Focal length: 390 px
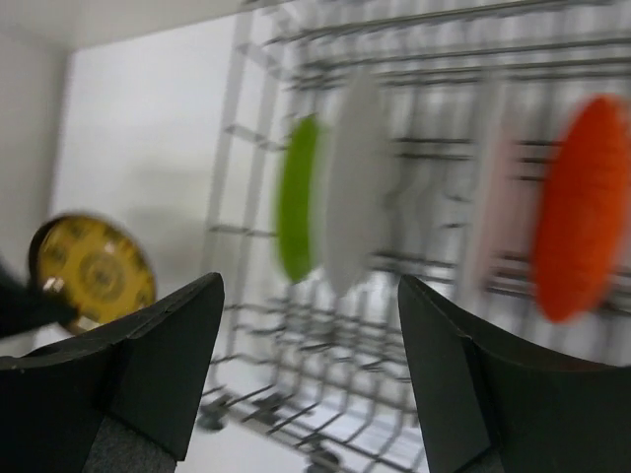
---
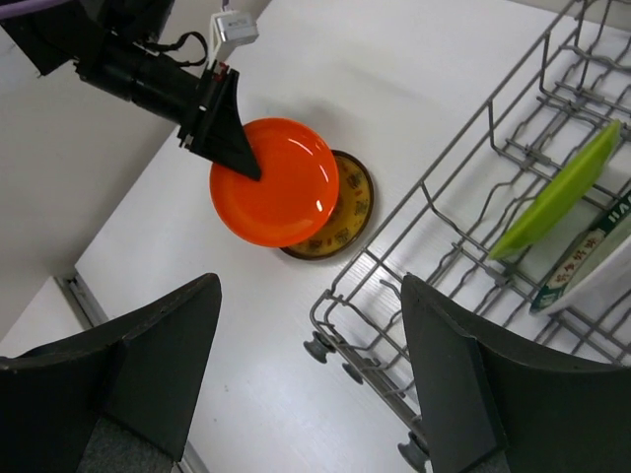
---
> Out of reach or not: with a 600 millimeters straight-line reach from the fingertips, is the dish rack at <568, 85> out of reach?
No
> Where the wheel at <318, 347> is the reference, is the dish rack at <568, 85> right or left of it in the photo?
Right
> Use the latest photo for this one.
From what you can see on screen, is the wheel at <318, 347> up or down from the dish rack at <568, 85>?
Down
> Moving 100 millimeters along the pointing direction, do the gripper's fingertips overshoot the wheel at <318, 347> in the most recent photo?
Yes
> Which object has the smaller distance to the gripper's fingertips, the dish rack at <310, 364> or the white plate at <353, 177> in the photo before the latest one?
The white plate
